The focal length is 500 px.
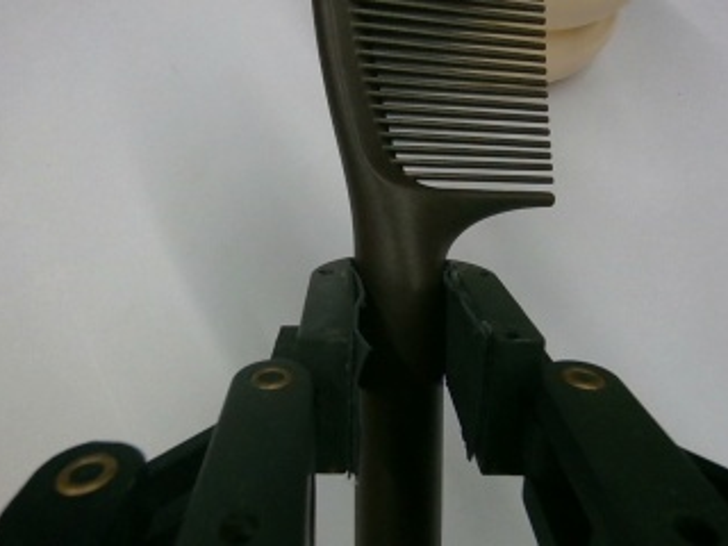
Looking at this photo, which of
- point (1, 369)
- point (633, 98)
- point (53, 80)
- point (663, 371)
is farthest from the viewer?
point (633, 98)

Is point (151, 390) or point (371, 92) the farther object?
point (151, 390)

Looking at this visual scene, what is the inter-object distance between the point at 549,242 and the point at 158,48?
7.54 inches

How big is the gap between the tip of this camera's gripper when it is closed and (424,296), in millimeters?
23

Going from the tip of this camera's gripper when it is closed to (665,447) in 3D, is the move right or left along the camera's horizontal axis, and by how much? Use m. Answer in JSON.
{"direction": "right", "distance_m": 0.027}

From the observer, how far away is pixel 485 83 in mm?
88

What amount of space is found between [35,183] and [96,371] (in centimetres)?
8.2

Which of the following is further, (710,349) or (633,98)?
(633,98)

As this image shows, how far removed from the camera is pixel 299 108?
0.216 metres

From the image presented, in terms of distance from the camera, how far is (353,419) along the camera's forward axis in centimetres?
7.7

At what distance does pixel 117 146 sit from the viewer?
0.201m

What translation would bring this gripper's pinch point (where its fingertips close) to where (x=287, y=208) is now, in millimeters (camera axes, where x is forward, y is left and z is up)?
(86, 38, 34)

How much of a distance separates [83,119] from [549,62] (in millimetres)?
197

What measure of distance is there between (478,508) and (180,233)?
147 millimetres

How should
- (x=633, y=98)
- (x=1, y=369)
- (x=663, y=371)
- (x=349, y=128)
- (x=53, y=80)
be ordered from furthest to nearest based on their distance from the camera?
1. (x=633, y=98)
2. (x=53, y=80)
3. (x=663, y=371)
4. (x=1, y=369)
5. (x=349, y=128)

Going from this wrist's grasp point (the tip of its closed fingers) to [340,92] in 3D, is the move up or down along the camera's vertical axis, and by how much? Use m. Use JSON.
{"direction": "up", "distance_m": 0.039}

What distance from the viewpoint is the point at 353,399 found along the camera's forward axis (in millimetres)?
77

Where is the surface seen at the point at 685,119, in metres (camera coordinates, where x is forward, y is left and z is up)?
(0.233, -0.151, 0.072)

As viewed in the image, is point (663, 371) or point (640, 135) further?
point (640, 135)

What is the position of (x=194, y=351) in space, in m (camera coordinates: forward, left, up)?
(0.175, 0.060, -0.028)

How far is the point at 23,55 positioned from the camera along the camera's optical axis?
212mm

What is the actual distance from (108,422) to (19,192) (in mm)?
99

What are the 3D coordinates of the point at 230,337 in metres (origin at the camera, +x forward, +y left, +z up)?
(0.178, 0.048, -0.023)

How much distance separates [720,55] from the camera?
249 mm

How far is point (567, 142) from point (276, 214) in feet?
0.439

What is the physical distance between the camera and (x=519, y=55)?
0.292 ft

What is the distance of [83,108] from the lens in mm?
206
